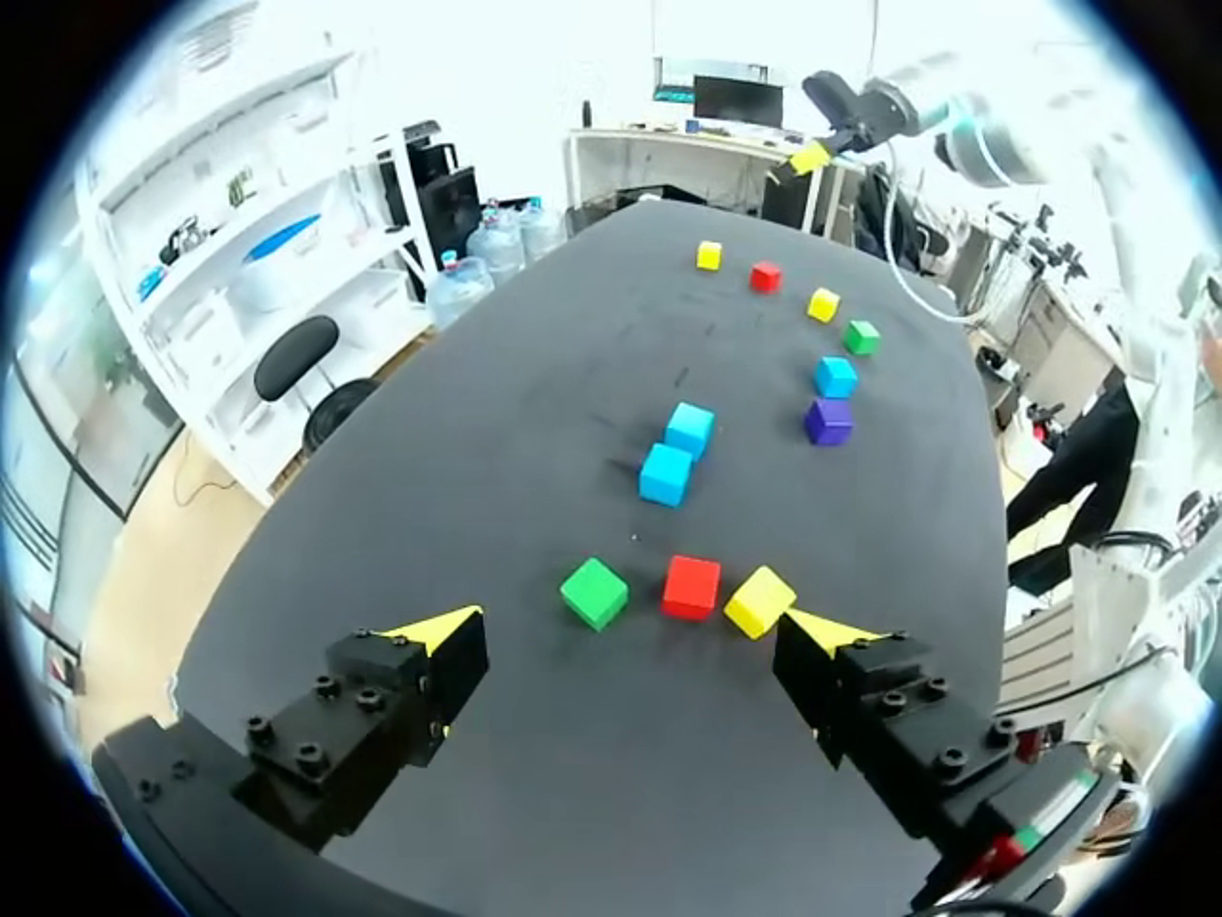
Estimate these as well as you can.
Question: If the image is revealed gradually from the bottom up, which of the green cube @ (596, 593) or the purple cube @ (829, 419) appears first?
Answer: the green cube

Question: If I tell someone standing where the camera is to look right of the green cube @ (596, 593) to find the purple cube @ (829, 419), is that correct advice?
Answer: yes

